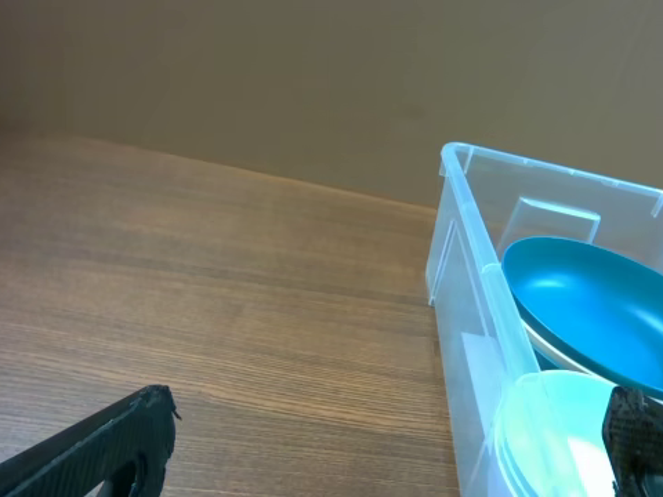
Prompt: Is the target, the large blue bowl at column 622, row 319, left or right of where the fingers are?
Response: Going by the photo, right.

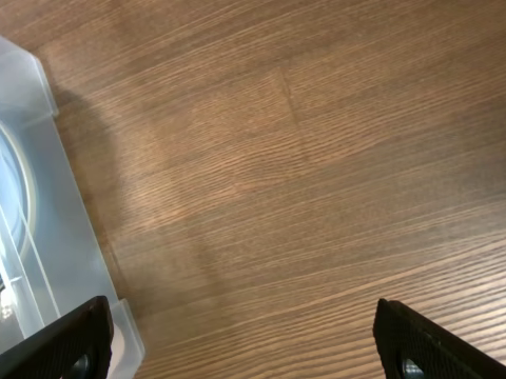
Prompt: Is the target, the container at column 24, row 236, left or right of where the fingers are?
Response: Going by the photo, left.

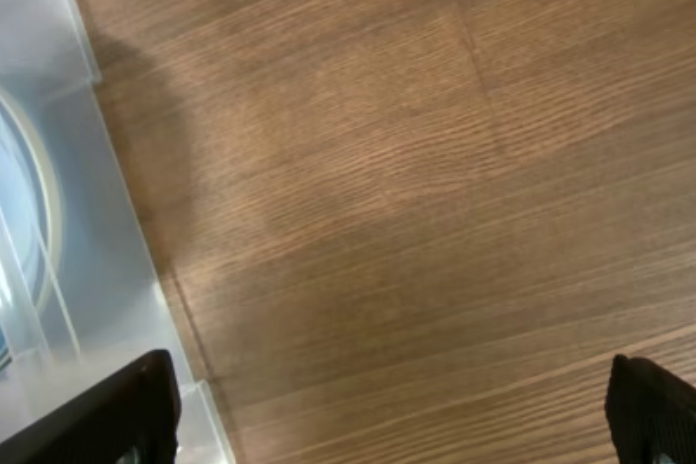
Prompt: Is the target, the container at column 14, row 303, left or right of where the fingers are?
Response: Going by the photo, left.

